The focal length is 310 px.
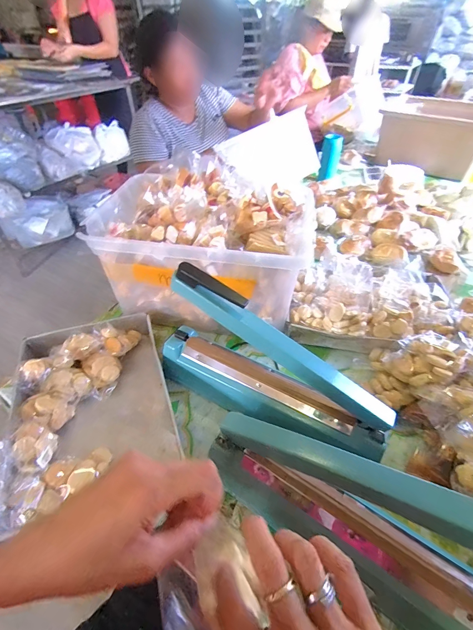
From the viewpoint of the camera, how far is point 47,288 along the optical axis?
2.059m

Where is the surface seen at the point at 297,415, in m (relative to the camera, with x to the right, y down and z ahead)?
(0.097, 0.160, 0.500)

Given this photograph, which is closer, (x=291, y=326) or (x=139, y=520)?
(x=139, y=520)

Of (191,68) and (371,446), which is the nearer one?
(371,446)

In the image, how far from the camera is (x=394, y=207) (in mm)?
996

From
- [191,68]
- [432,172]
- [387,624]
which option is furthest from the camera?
[432,172]

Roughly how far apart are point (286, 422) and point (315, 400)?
0.061 metres

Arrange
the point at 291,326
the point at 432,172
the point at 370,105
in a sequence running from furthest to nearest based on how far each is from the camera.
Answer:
the point at 370,105
the point at 432,172
the point at 291,326

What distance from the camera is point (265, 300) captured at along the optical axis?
61.1 centimetres

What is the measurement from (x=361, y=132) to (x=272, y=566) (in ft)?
6.677

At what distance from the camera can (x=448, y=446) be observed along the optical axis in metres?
0.457

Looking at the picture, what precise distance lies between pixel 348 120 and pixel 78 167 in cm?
158.4

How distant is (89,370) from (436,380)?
0.607 metres

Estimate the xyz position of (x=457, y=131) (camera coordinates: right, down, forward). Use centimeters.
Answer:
(85.3, -70.9, 121.6)

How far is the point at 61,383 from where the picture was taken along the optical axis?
54.8 centimetres

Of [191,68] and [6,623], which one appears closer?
[6,623]

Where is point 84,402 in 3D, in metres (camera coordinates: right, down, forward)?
(-0.262, 0.151, 0.542)

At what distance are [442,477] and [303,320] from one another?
1.111 ft

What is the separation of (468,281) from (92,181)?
2.402 metres

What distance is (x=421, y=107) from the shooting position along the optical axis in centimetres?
145.2

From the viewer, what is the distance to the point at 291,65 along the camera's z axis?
167.1cm

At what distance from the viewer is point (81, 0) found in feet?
5.820

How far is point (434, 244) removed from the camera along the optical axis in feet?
2.942
